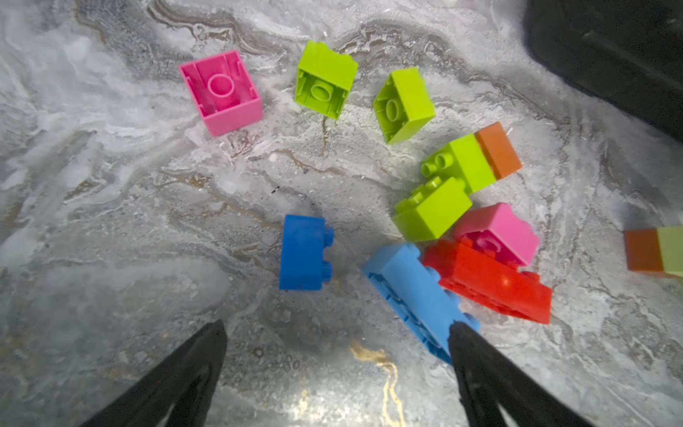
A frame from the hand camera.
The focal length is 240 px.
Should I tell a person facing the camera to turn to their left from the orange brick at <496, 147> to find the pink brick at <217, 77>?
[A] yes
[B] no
B
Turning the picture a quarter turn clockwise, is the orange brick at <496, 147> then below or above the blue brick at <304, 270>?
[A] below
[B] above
A
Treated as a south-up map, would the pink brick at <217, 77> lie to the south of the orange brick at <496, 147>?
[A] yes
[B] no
A
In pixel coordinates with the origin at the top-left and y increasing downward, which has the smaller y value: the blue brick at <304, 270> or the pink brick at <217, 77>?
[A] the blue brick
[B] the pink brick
B
